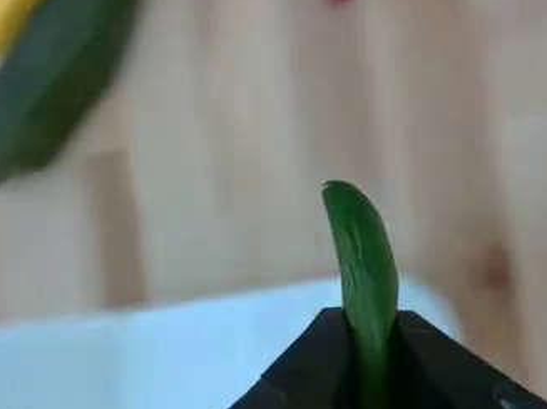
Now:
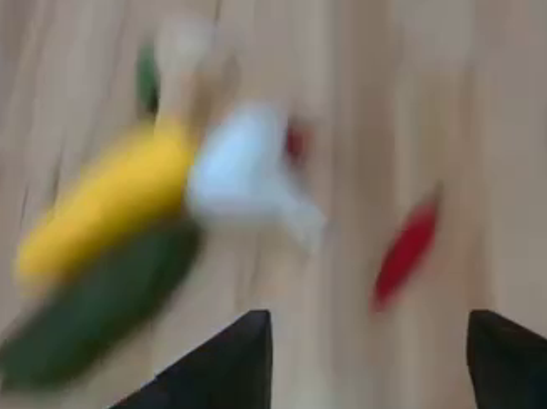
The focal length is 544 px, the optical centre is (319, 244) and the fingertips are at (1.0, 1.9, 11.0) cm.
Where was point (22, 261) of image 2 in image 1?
out of view
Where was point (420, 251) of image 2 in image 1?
out of view
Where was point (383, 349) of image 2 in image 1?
[351, 50]
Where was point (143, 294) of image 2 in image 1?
[89, 41]
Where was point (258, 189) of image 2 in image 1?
out of view
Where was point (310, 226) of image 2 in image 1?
out of view
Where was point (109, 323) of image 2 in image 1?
[67, 80]
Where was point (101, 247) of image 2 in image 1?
[40, 1]
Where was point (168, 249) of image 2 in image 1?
out of view
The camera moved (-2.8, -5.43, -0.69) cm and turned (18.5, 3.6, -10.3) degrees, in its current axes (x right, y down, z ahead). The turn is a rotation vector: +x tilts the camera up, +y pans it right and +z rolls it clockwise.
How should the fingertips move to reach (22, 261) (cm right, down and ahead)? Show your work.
Same point in image 1: out of view, so can't triangulate
Estimated depth ≈ 29.4 cm
Right of the camera ≈ -16.2 cm
Down from the camera ≈ 0.9 cm
Offset = (right, down, depth) - fingertips = (-16.2, 0.9, 29.4) - (1.0, 1.9, 11.0) = (-17.2, -1.0, 18.4) cm
Would closing now pinch that exact spot? no
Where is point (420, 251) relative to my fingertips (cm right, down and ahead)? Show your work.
Same point in image 1: out of view, so can't triangulate
Estimated depth ≈ 26.5 cm
Right of the camera = (x - centre x) · depth / focal length = (420 - 319) · 26.5 / 544 = 4.9 cm
Down from the camera = (y - centre y) · depth / focal length = (251 - 244) · 26.5 / 544 = 0.3 cm
Offset = (right, down, depth) - fingertips = (4.9, 0.3, 26.5) - (1.0, 1.9, 11.0) = (3.9, -1.6, 15.5) cm
Would closing now pinch that exact spot? no
